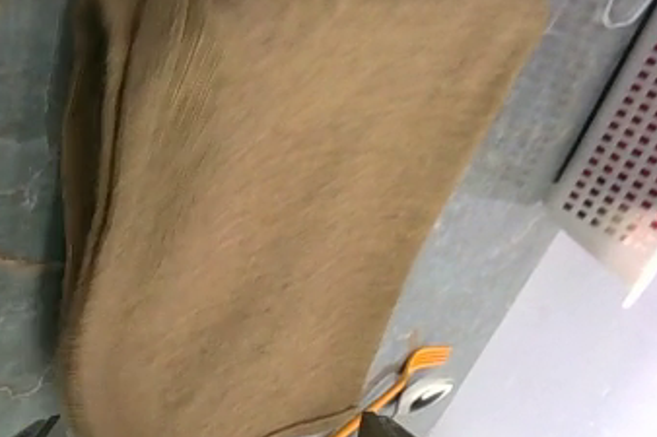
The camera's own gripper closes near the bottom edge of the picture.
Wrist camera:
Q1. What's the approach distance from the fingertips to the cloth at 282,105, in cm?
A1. approximately 11.2 cm

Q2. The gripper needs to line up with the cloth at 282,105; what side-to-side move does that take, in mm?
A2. right 21 mm

